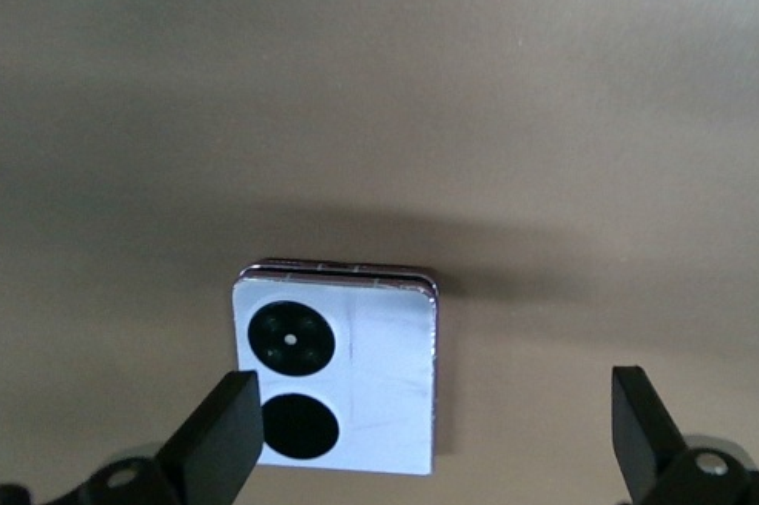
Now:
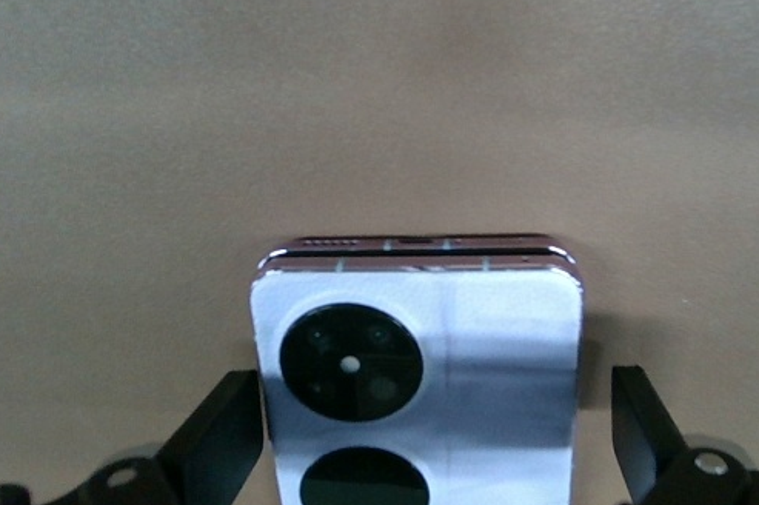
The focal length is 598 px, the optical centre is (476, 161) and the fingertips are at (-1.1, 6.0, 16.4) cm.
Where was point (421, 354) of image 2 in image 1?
[334, 336]
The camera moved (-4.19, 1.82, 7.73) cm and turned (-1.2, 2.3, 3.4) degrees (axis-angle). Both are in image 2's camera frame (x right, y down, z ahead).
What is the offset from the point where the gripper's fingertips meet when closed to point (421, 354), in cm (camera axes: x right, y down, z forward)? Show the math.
In image 1: (334, 336)
Lens distortion: small
Without the rotation = (334, 336) rotated by (1.2, -2.3, -3.4) degrees = (320, 333)
Disparity in x = 320 - 421 = -101 px
Pixels from centre = 320 - 476 = -156 px
Depth = (focal length × move right - pixels from centre × move ahead) / disparity = (598 × (-4.19) - (-156) × 7.73) / (-101) = (-2505.62 - (-1205.88)) / (-101) = -1299.74 / (-101) = 12.9 cm
Right of the camera = (x - centre x) × depth / focal length = (421 - 476) × 12.9 / 598 = -1.2 cm
Down from the camera = (y - centre y) × depth / focal length = (354 - 161) × 12.9 / 598 = 4.2 cm
Offset = (right, down, depth) - fingertips = (-1.2, 4.2, 12.9) - (-1.1, 6.0, 16.4) = (-0.1, -1.8, -3.5) cm
Is that point where the fingertips would close? no
